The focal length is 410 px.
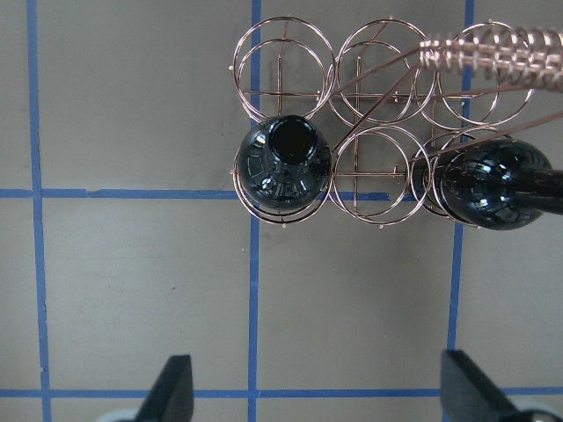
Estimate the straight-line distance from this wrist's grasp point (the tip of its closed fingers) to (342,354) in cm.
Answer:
34.9

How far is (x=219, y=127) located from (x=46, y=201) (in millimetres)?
212

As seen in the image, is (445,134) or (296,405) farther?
(296,405)

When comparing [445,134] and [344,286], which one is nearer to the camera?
[445,134]

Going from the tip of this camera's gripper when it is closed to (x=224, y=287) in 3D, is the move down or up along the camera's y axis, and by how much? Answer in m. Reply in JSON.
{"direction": "down", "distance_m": 0.032}

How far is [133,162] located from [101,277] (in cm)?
13.8

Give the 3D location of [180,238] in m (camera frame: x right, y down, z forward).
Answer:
(-0.121, 0.035, 0.465)

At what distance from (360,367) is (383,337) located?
0.152ft

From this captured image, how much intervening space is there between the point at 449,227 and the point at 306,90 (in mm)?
229

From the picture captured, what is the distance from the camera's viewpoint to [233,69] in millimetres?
335

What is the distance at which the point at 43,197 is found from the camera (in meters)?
0.455

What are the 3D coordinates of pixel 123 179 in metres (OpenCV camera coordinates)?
(-0.183, -0.032, 0.456)

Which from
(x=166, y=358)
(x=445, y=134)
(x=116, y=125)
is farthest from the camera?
(x=166, y=358)

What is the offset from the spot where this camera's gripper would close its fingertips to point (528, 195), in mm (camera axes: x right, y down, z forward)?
(147, -68, 105)

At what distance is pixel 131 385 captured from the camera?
48.1cm

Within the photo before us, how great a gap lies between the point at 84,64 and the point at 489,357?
57.8cm

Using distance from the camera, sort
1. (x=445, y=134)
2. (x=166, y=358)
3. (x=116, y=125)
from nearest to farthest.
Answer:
(x=445, y=134) → (x=116, y=125) → (x=166, y=358)

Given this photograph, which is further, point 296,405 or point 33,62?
point 296,405

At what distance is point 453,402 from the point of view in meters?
0.135

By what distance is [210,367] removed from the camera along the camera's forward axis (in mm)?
482

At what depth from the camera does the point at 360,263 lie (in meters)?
0.474

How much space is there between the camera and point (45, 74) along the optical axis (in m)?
0.441

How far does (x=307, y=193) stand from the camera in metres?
0.298

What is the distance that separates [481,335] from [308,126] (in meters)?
0.410

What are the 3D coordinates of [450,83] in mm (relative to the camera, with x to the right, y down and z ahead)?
(185, -141, 457)

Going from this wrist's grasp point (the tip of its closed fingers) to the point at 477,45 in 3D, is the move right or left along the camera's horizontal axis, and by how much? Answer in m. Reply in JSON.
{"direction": "right", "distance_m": 0.055}

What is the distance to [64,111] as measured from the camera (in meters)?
0.446
